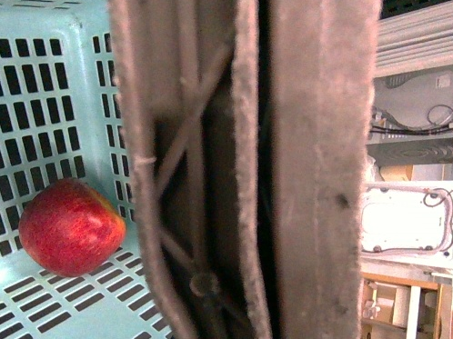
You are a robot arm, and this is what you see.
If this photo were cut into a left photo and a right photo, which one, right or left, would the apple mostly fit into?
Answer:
Left
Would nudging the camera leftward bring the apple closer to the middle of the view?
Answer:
Yes
